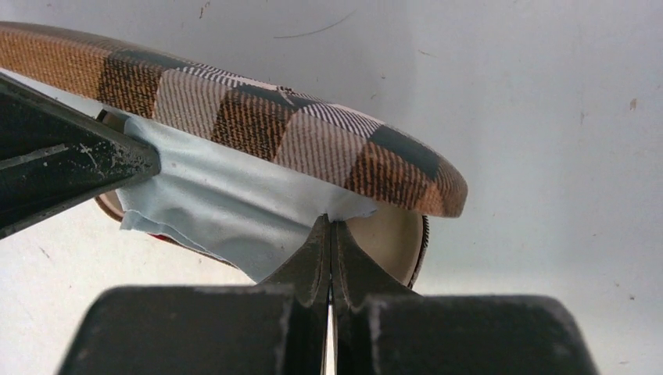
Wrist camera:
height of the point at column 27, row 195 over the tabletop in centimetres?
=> 5.7
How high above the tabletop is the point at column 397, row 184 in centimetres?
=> 6.5
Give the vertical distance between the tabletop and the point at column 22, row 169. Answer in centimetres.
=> 5.9
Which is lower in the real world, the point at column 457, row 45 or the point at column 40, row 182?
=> point at column 457, row 45
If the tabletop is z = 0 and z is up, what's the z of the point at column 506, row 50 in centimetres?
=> 0.0
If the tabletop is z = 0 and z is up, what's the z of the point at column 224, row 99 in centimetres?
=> 7.0
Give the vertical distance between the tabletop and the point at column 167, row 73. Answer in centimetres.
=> 7.1
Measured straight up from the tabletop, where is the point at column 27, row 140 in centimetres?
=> 5.6
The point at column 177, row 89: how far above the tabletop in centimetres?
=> 7.2
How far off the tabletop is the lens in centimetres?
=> 14.8
